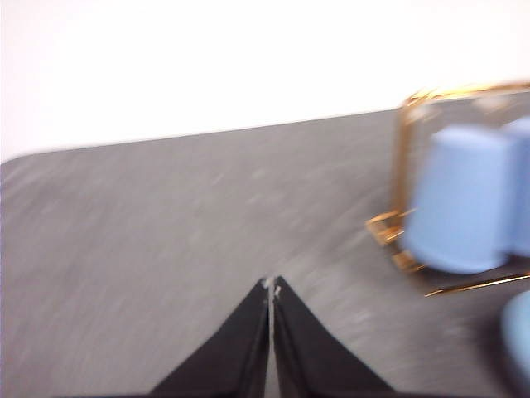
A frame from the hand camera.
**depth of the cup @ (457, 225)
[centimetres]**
Looks like 30.9 cm.

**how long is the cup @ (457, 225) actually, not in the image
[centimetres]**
Looks like 12.7 cm.

